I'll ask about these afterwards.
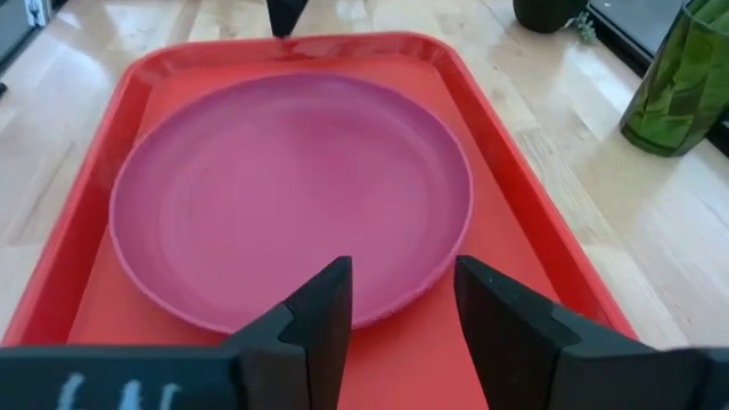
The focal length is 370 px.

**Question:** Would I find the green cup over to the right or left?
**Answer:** Right

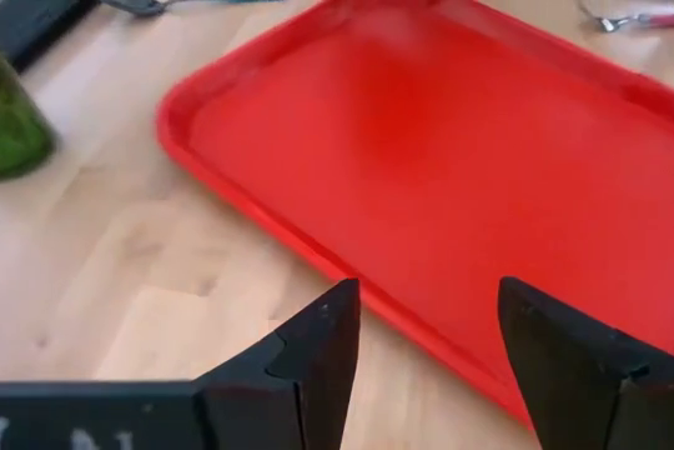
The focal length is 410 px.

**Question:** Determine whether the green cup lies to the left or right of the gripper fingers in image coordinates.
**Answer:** Left

